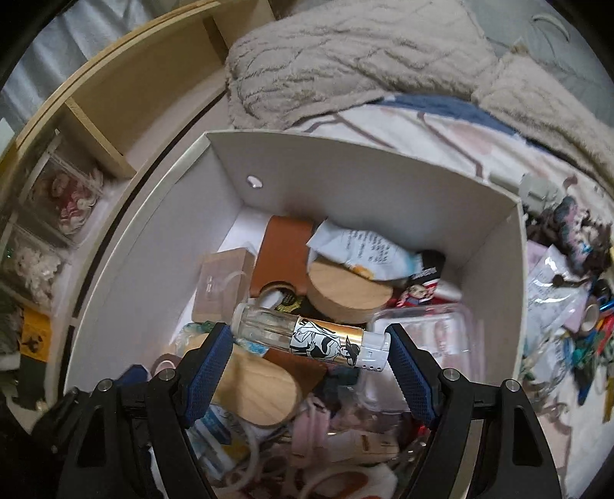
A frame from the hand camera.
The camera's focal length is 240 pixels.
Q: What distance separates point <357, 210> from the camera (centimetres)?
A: 19.6cm
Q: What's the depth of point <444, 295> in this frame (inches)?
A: 7.0in
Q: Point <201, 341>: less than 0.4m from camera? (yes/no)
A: yes
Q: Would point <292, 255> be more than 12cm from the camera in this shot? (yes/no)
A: yes
